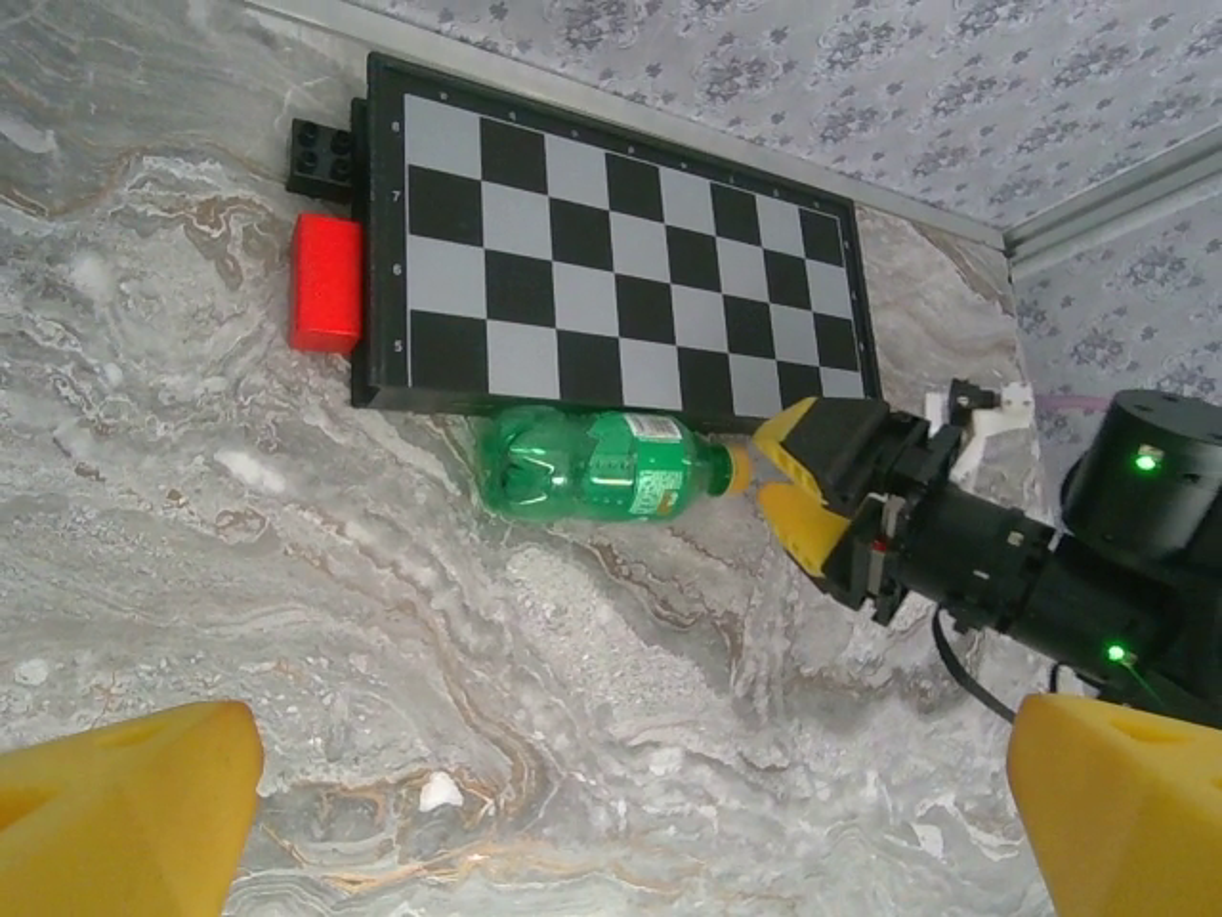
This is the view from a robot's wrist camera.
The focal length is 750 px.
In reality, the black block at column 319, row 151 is 1.1in wide.
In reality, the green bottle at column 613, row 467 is 2.2in wide.
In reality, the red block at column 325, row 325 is 1.2in wide.
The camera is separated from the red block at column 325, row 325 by 13.8in.
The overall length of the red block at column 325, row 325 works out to 2.6in.
